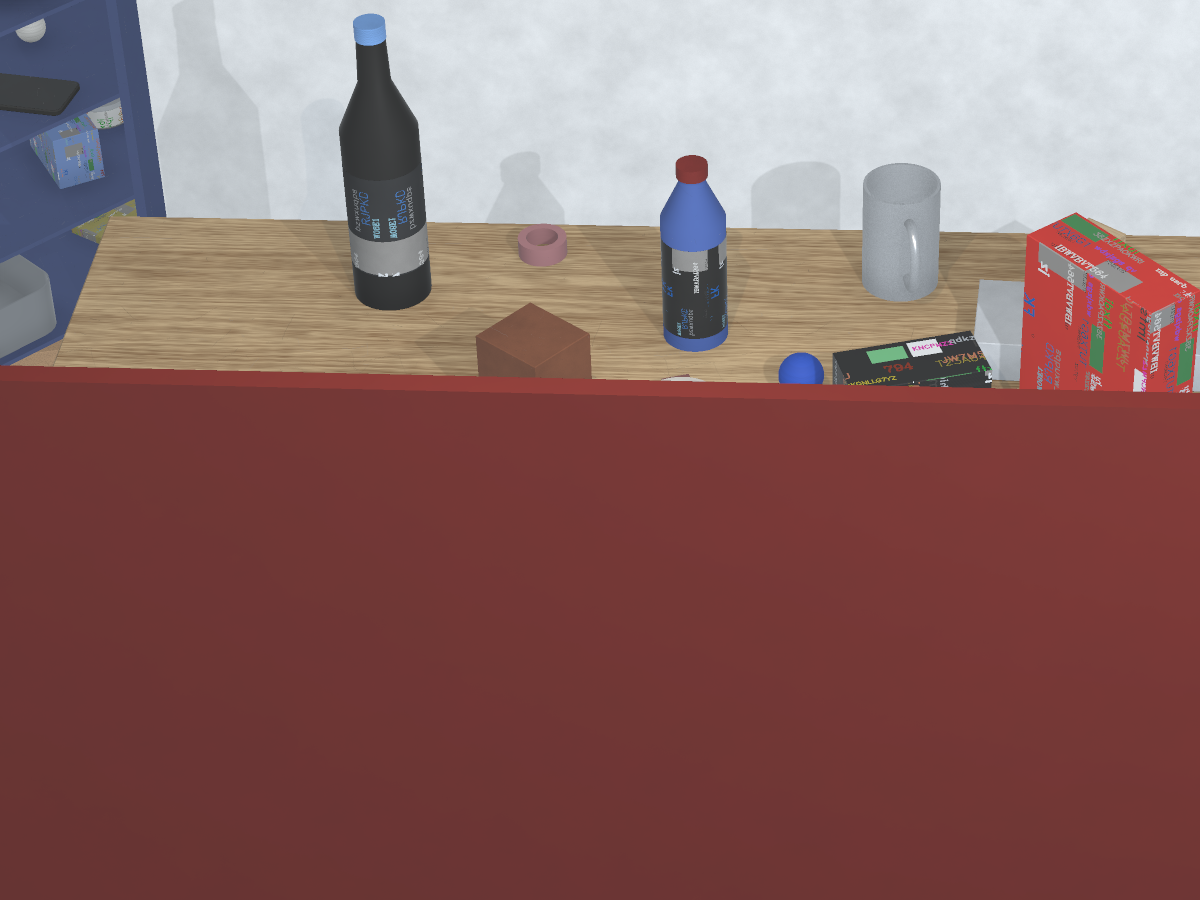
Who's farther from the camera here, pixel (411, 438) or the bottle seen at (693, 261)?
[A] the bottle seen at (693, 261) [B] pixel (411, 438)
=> A
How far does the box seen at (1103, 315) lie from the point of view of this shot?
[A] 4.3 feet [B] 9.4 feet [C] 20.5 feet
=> B
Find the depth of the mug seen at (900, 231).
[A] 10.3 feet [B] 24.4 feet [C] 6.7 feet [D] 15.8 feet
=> A
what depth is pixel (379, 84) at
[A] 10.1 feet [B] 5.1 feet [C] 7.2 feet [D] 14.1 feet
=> A
